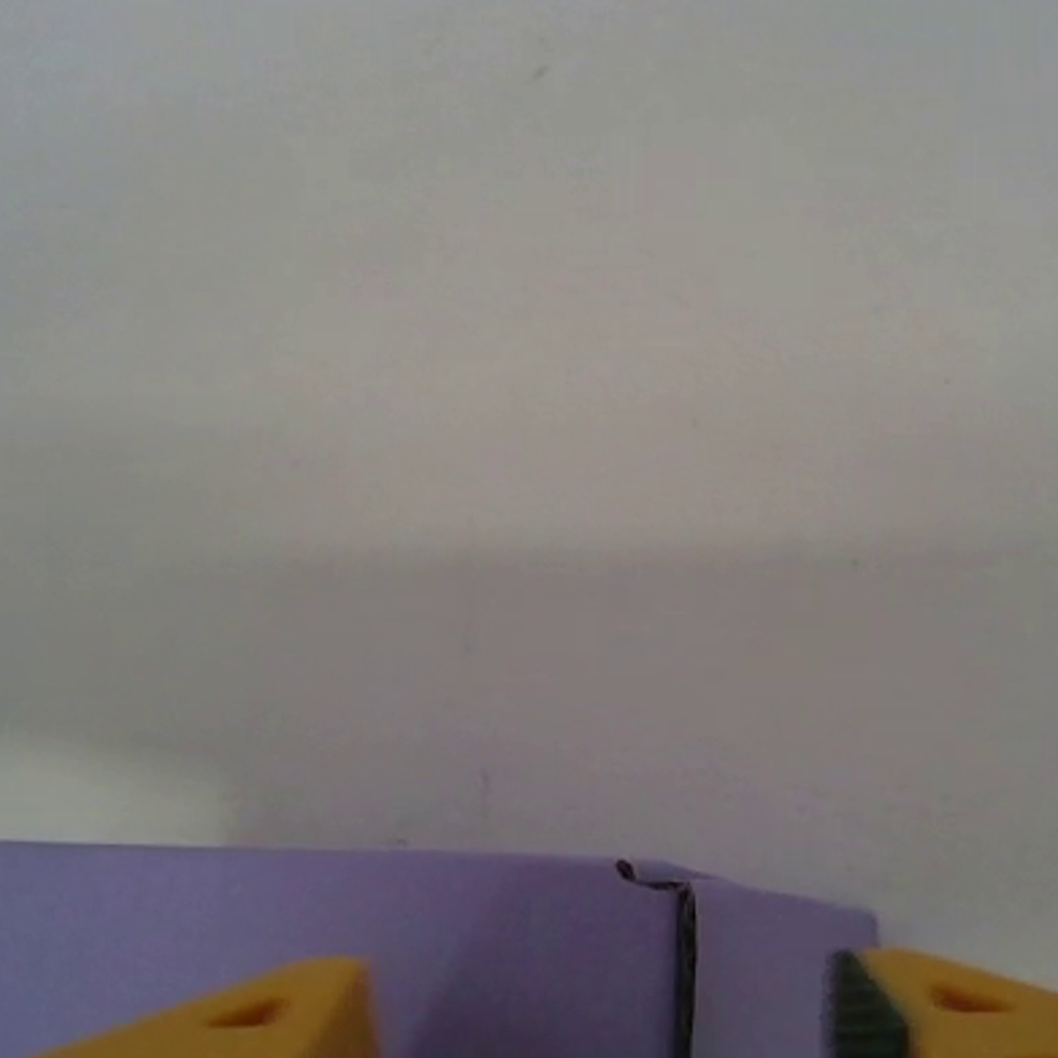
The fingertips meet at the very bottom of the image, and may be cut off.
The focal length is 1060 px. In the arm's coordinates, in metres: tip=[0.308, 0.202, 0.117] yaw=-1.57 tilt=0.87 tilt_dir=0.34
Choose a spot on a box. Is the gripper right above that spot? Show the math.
Box: at (501, 1045)
Going straight down, the gripper lands at: (625, 1011)
Offset right in the picture ≈ -0.009 m
Offset up in the picture ≈ -0.003 m
Picture right, in the arm's axes = (cos(yaw), sin(yaw)) = (cos(-1.57), sin(-1.57)) = (0.001, -1.000)
Picture up, in the arm's axes = (-sin(yaw), cos(yaw)) = (1.000, 0.001)
Move = offset right * picture right + offset up * picture up = -0.009 * (0.001, -1.000) + (-0.003) * (1.000, 0.001) = (-0.003, 0.009) m
New position = tip + move = (0.308, 0.202) + (-0.003, 0.009) = (0.305, 0.211) m
Distance to move = sqrt((-0.003)^2 + 0.009^2) = 0.009 m
Lined up (within 0.02 m)? 0.009 < 0.02, so yes
